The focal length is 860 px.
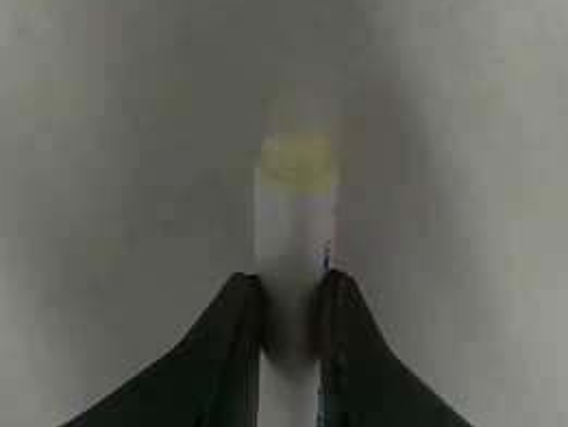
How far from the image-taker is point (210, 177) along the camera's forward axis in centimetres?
14.9

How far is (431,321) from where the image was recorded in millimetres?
157

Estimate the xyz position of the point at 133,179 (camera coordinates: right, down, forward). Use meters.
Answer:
(-0.026, -0.006, 0.151)

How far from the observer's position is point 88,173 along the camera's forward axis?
152mm

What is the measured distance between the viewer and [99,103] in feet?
0.478

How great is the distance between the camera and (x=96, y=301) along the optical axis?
0.539 feet

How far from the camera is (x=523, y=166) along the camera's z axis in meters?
0.141

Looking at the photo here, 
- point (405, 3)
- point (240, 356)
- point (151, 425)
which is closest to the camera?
point (151, 425)

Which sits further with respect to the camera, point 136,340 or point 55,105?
point 136,340

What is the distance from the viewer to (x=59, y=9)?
139mm

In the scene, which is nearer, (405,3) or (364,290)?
(405,3)

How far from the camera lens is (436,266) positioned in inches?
5.96

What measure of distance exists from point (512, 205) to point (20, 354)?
0.100 meters

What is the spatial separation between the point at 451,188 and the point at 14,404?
0.101 meters

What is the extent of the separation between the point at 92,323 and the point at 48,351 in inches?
0.48

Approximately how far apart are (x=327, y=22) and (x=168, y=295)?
6.0 cm

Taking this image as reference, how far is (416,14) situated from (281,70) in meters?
0.024

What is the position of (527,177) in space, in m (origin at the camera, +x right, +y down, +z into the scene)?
(0.041, -0.006, 0.141)

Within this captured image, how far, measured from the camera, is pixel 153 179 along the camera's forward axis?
0.151 meters

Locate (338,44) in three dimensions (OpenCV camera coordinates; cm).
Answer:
(0.9, -2.7, 13.6)

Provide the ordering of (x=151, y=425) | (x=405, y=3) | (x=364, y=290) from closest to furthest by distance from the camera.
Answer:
(x=151, y=425) → (x=405, y=3) → (x=364, y=290)

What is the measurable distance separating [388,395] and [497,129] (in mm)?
63
